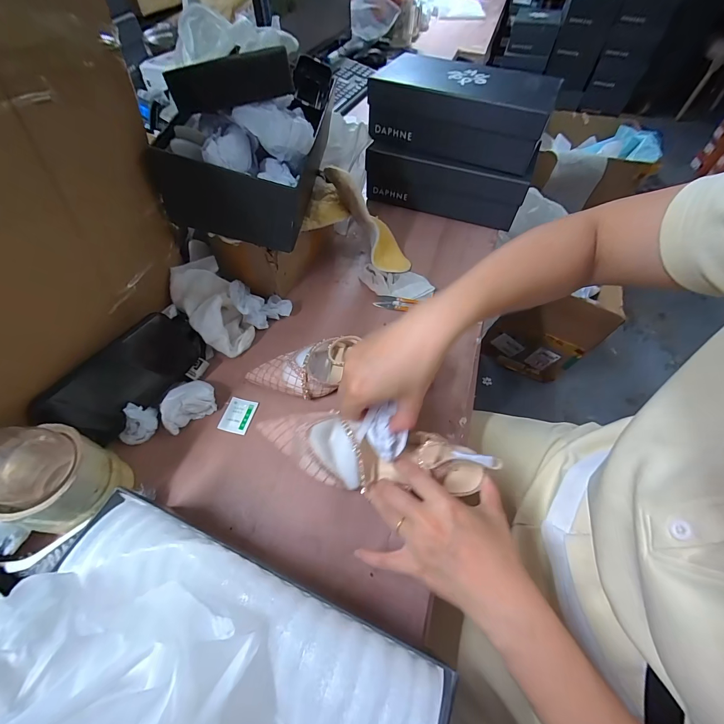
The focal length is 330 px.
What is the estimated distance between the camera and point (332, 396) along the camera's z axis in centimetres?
43.2

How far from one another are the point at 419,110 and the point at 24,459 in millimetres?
686

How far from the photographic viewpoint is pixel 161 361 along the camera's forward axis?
62.6 cm

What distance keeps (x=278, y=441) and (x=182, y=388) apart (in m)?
0.148

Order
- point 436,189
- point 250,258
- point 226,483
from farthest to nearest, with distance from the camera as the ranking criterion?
point 436,189 → point 250,258 → point 226,483

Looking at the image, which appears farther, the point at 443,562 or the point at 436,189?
the point at 436,189

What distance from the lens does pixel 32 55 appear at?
0.254 m

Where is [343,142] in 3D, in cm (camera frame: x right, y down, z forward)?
(-3.3, -38.4, 58.5)

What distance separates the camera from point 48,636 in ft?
0.516

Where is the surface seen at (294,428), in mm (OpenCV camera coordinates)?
(-73, 72, 362)

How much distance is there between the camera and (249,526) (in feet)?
1.152

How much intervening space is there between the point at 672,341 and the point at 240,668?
1773mm

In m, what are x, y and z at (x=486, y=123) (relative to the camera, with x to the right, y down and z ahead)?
(0.197, -0.377, 0.529)

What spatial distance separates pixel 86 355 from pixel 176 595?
11.58 inches

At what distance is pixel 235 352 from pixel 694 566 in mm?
480

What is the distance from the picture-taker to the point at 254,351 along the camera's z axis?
480 millimetres

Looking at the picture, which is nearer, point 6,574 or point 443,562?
point 443,562

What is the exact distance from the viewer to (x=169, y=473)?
0.373m

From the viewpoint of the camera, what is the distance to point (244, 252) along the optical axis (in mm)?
512

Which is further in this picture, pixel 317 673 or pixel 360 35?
pixel 360 35

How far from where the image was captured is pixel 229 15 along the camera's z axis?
0.836 metres

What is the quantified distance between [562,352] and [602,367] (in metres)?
0.368

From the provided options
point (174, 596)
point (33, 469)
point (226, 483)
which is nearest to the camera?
point (174, 596)
